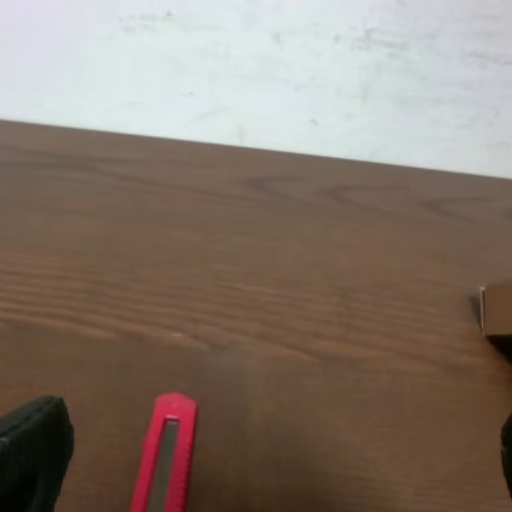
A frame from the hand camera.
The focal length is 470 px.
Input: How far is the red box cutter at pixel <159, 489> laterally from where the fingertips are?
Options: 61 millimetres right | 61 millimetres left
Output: 61 millimetres left
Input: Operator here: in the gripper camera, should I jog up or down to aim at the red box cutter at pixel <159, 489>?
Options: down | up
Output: down
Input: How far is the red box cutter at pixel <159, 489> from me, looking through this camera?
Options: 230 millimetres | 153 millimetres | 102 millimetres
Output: 230 millimetres
